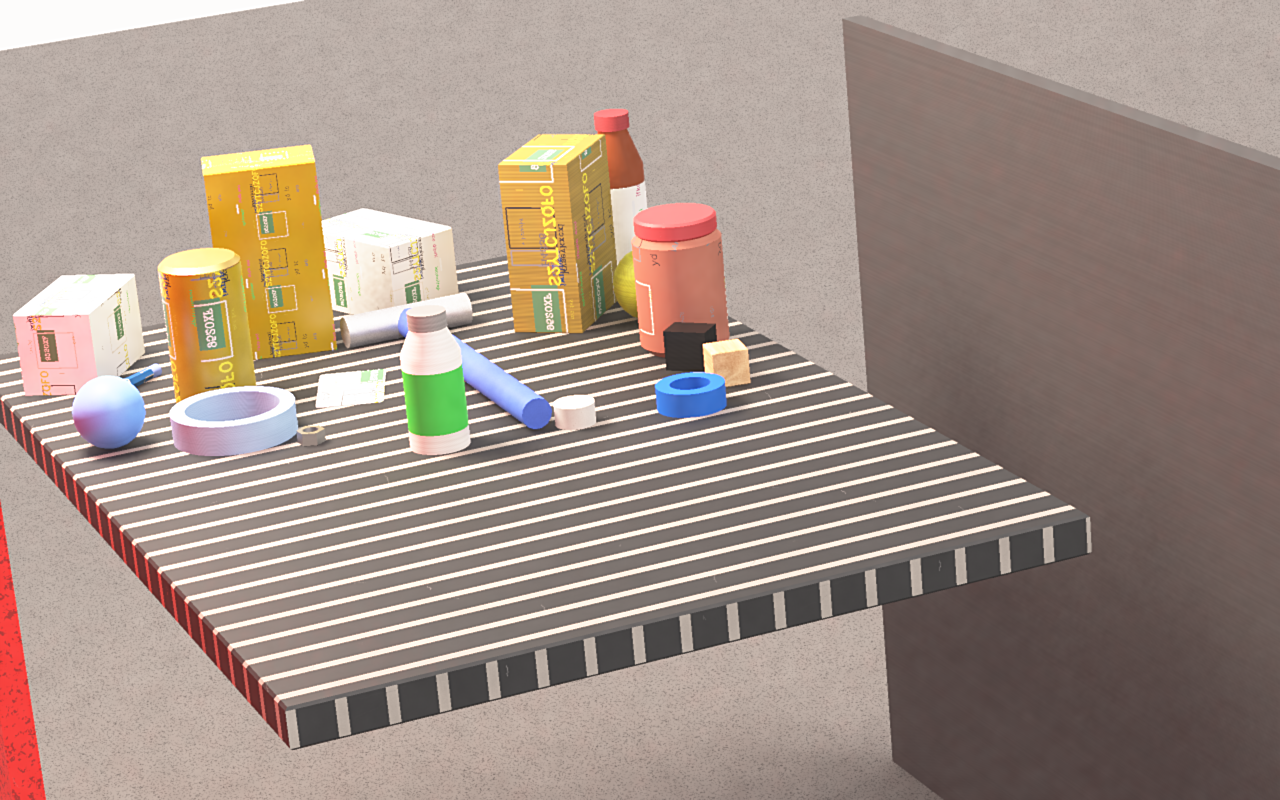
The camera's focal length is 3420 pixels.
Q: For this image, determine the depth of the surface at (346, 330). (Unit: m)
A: 2.88 m
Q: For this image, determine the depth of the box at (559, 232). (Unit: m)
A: 2.85 m
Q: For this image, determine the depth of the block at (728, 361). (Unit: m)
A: 2.69 m
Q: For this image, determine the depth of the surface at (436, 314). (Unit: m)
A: 2.58 m
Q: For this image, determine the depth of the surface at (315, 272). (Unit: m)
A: 2.86 m
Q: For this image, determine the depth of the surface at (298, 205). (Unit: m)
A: 2.85 m
